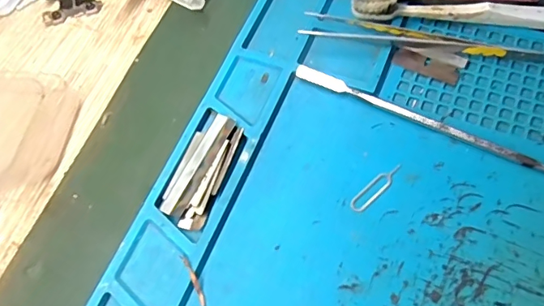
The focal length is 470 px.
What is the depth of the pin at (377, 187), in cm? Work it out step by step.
Edges: (352, 210), (400, 165)
Physical size: about 3.2 cm
Size in pixels = sqrt((400 - 352)^2 + (210 - 165)^2) = 66 px
Distance = focal length * physical size / size in pixels = 470 * 3.2 / 66 = 22.8 cm
